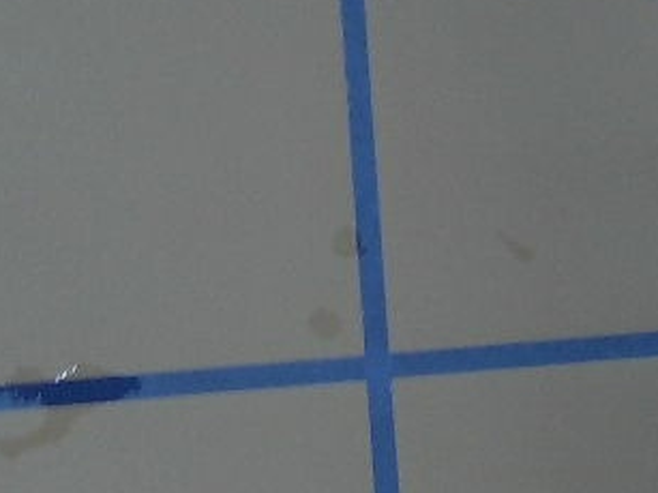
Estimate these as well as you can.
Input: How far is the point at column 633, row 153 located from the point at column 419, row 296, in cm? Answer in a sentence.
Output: The distance of the point at column 633, row 153 from the point at column 419, row 296 is about 10.3 centimeters.
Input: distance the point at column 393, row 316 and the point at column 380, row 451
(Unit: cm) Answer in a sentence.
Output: The distance of the point at column 393, row 316 from the point at column 380, row 451 is about 5.4 centimeters.
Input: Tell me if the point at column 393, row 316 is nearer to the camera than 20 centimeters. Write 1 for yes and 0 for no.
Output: 0
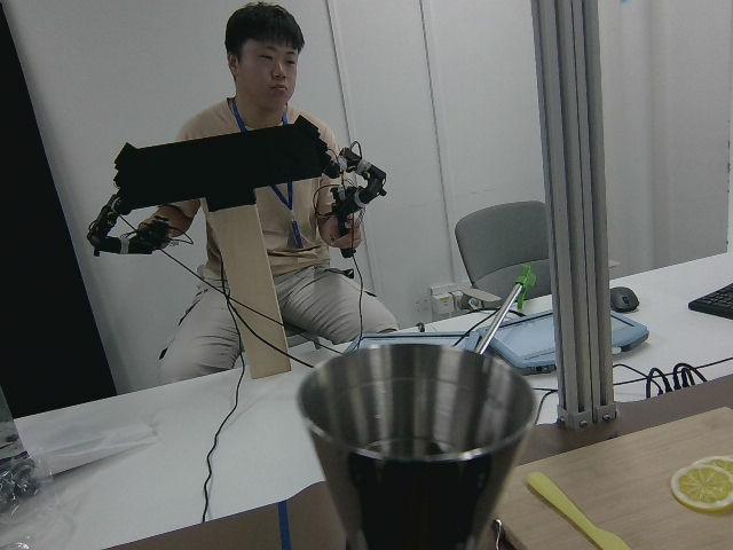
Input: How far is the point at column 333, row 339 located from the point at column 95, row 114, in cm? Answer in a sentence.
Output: The distance of the point at column 333, row 339 from the point at column 95, row 114 is about 150.3 centimeters.
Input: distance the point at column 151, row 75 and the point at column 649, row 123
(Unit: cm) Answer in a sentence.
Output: The distance of the point at column 151, row 75 from the point at column 649, row 123 is about 220.8 centimeters.
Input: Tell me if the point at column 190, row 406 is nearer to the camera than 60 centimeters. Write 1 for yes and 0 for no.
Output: 0
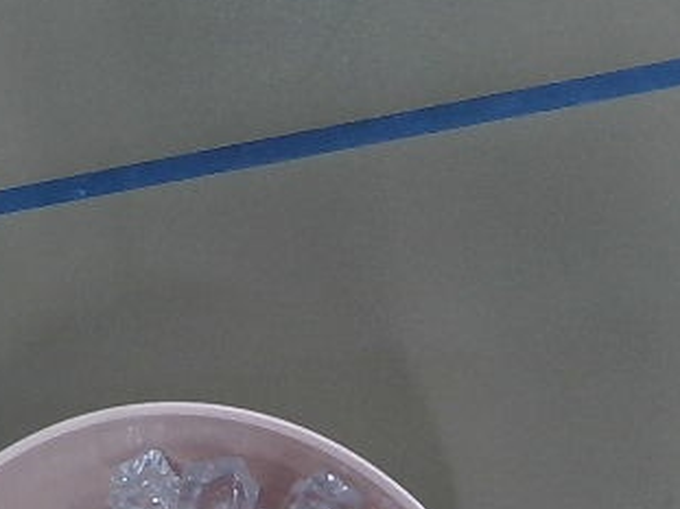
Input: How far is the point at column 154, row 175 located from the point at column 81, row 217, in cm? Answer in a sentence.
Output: The distance of the point at column 154, row 175 from the point at column 81, row 217 is about 3.4 centimeters.
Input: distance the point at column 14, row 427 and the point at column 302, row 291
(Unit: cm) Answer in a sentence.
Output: The distance of the point at column 14, row 427 from the point at column 302, row 291 is about 12.6 centimeters.
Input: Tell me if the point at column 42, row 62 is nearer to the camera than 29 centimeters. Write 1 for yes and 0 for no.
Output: 0
